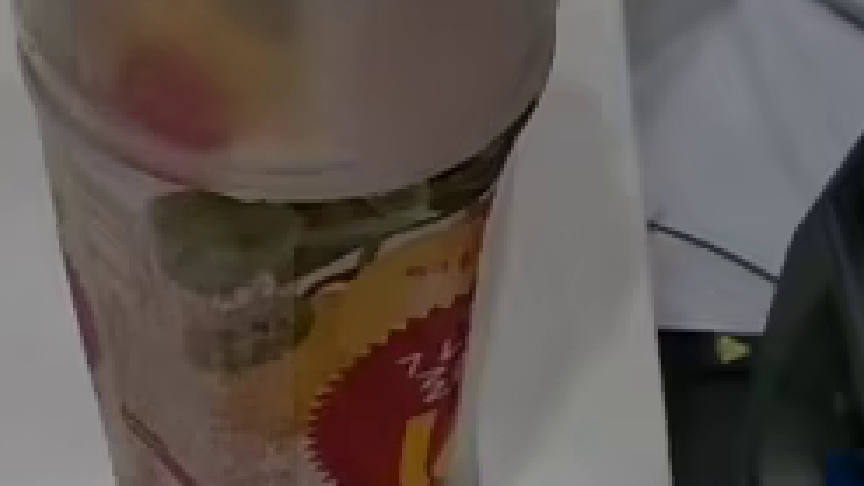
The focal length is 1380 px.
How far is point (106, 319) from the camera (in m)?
0.190
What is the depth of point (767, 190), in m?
1.431
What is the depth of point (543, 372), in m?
0.304
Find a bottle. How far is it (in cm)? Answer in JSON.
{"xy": [285, 22], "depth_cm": 14.5}
